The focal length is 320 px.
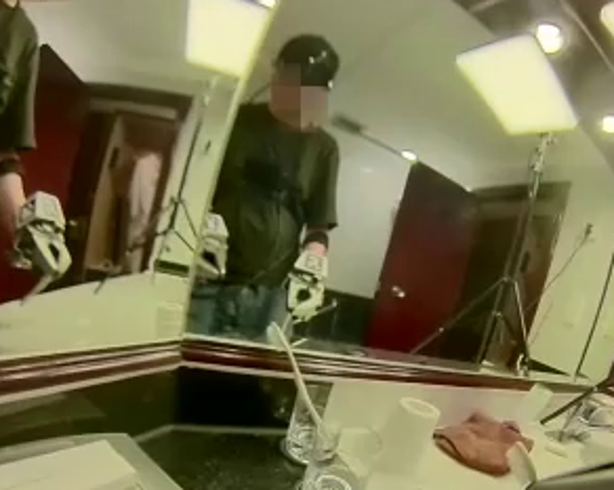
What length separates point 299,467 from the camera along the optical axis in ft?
1.140

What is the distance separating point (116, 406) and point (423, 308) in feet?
6.969

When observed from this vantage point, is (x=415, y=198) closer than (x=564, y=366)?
No

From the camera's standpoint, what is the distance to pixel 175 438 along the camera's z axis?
362 mm

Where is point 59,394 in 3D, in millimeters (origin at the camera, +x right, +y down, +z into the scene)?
(-252, 130, 256)

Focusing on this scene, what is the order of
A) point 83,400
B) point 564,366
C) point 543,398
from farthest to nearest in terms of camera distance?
point 564,366
point 543,398
point 83,400

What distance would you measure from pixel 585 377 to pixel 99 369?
74.31 inches

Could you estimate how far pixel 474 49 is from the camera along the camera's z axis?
919mm

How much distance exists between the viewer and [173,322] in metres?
0.385

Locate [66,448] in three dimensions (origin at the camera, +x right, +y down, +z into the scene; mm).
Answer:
(-239, 174, 227)

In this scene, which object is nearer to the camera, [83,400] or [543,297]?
[83,400]

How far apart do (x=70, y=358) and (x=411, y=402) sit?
442mm

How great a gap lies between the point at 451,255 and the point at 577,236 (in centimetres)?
91.4

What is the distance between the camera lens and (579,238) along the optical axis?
141.7 centimetres

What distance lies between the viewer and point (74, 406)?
0.268m

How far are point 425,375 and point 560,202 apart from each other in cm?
176.4

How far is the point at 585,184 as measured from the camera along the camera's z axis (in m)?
1.474

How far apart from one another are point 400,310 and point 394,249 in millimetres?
420

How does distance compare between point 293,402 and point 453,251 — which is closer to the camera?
point 293,402

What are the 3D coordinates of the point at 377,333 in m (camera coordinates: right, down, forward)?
(0.464, 0.576, 2.003)

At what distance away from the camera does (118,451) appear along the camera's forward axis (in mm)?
260

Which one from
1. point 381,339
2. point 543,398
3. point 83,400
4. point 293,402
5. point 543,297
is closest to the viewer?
point 83,400

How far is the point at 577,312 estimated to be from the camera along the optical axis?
1.290 meters
